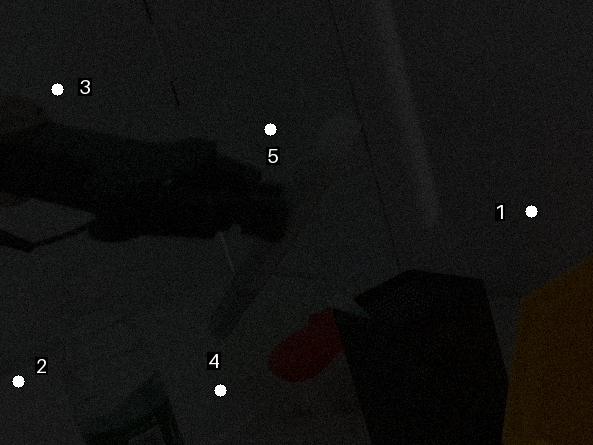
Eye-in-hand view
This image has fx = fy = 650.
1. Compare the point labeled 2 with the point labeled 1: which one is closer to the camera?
point labeled 1
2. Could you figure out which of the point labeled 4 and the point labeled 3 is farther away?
point labeled 3
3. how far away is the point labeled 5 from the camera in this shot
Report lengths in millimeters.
873
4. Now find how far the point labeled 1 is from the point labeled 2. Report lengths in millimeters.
660
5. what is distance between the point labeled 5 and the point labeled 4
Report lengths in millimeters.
377
